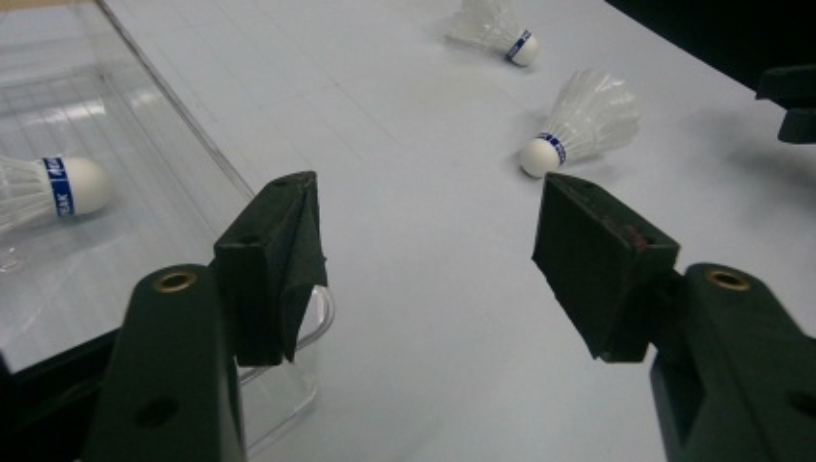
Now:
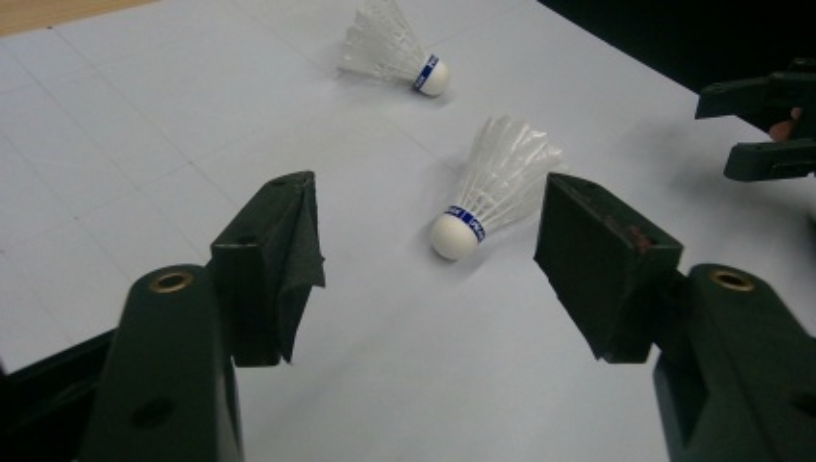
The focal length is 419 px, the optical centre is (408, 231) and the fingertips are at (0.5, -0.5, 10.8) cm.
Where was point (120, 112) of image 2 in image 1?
[285, 44]
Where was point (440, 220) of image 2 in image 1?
[530, 143]
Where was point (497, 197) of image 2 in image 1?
[579, 129]
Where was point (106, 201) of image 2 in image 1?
[280, 99]
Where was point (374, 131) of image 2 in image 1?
[473, 84]
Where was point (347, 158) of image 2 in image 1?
[452, 98]
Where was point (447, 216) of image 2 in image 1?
[537, 140]
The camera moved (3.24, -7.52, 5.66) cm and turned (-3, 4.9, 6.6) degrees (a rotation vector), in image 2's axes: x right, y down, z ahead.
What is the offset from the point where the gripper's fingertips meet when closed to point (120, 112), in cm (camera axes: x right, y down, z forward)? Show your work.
Match in image 1: (285, 44)
Lens distortion: small
Corrected for the turn = (285, 44) rotated by (3, -4.9, -6.6) degrees = (218, 29)
Parallax in x = 218 - 120 = 98 px
Pixels from centre = 218 - 408 = -190 px
Depth = (focal length * move right - pixels from centre * move ahead) / parallax = (419 * 3.24 - (-190) * 5.66) / 98 = (1357.56 - (-1075.4)) / 98 = 2432.96 / 98 = 24.8 cm
Right of the camera ≈ -17.2 cm
Down from the camera ≈ -7.1 cm
From the fingertips = (right, down, depth) - fingertips = (-17.2, -7.1, 24.8) - (0.5, -0.5, 10.8) = (-17.7, -6.6, 14.0) cm
Between the fingers? no
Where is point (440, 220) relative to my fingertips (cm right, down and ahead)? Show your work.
Match in image 1: (530, 143)
Lens distortion: small
Corrected for the turn = (530, 143) rotated by (3, -4.9, -6.6) degrees = (481, 110)
Parallax in y = 110 - 220 = -110 px
Pixels from centre = 110 - 231 = -121 px
Depth = (focal length * move down - pixels from centre * move ahead) / parallax = (419 * (-7.52) - (-121) * 5.66) / (-110) = (-3150.88 - (-684.86)) / (-110) = -2466.02 / (-110) = 22.4 cm
Right of the camera = (x - centre x) * depth / focal length = (440 - 408) * 22.4 / 419 = 1.7 cm
Down from the camera = (y - centre y) * depth / focal length = (220 - 231) * 22.4 / 419 = -0.6 cm
From the fingertips = (right, down, depth) - fingertips = (1.7, -0.6, 22.4) - (0.5, -0.5, 10.8) = (1.2, -0.1, 11.6) cm
Between the fingers? no
